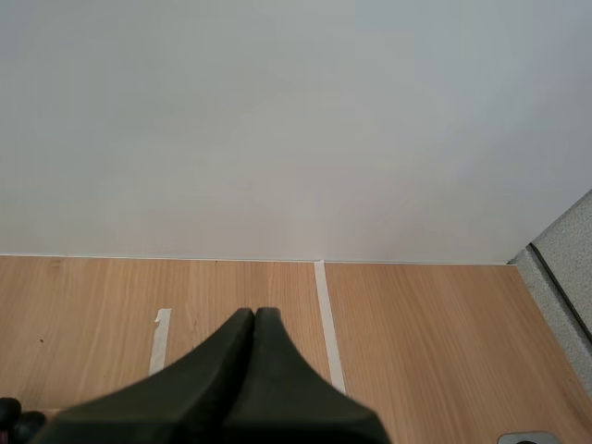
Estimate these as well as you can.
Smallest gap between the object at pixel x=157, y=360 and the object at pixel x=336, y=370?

152 mm

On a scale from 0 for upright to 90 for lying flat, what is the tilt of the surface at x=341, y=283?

90°

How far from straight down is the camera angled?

41°

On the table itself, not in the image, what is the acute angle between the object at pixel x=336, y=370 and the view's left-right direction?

84°

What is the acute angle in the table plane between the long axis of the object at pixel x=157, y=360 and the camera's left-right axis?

84°

